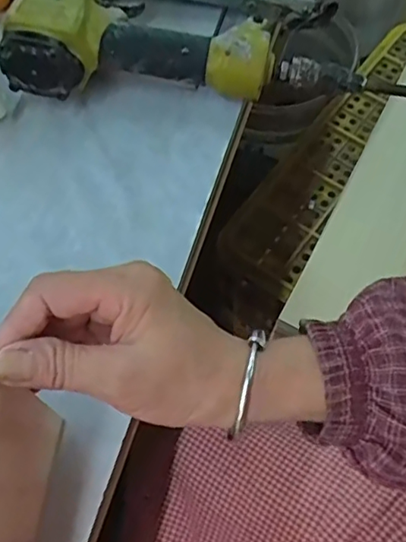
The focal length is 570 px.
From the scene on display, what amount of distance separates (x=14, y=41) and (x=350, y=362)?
0.314m

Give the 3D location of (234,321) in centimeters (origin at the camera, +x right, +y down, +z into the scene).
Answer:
(5.7, 9.0, 104.5)

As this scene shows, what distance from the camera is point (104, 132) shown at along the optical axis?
0.440 m

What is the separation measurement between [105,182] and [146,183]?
31mm

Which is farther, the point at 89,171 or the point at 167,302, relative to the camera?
the point at 89,171

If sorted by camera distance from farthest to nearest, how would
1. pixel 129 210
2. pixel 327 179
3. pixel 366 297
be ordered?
pixel 327 179, pixel 129 210, pixel 366 297

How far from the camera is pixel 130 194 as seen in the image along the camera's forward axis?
414mm

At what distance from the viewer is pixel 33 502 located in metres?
0.305

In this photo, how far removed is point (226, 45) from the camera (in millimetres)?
405

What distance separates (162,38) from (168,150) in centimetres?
8.2

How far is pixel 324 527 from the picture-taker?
0.396 m

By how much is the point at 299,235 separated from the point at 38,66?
20.09 inches

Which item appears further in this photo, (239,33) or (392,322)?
(239,33)

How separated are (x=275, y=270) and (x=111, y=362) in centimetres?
58.9

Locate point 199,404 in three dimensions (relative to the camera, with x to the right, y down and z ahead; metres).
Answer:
(-0.001, 0.057, 0.250)

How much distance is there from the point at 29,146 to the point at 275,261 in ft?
1.481

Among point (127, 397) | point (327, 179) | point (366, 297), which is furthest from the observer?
point (327, 179)

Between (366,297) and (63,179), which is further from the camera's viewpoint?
(63,179)

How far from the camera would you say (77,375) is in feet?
0.788

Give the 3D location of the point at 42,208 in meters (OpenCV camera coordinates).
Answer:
(-0.116, -0.045, 0.410)

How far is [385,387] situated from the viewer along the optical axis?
250 millimetres

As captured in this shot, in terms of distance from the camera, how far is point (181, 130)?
44.0cm

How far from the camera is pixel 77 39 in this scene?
399 millimetres
